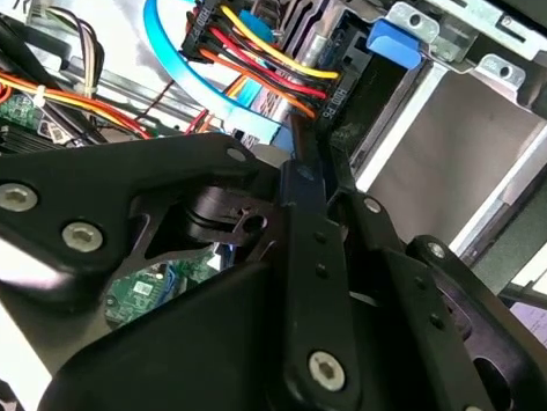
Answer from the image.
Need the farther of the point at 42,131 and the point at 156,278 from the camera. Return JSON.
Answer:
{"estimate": "point at 156,278"}
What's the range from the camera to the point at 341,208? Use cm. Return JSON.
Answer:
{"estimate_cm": 12.6}
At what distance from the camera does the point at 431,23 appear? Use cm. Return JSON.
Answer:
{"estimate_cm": 13.5}
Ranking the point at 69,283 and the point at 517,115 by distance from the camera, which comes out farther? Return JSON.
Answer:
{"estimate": "point at 517,115"}
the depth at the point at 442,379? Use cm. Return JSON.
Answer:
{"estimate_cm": 7.1}
